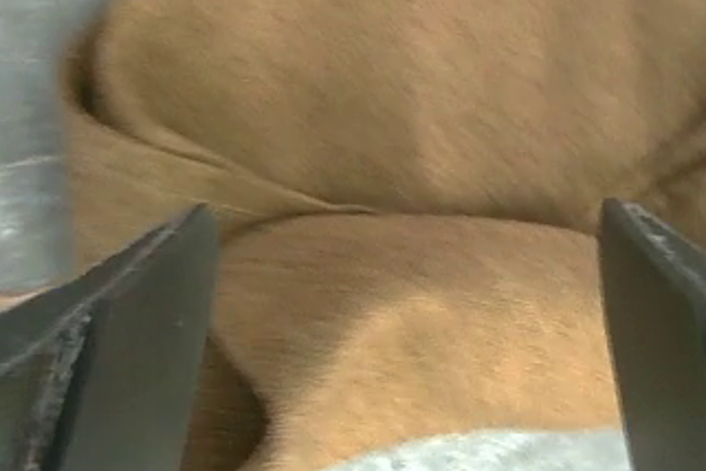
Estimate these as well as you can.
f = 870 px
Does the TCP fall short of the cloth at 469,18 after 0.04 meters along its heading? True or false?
True.
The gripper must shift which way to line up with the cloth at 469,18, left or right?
Right.
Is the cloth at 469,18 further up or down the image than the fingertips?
Up.
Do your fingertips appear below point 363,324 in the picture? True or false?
False.
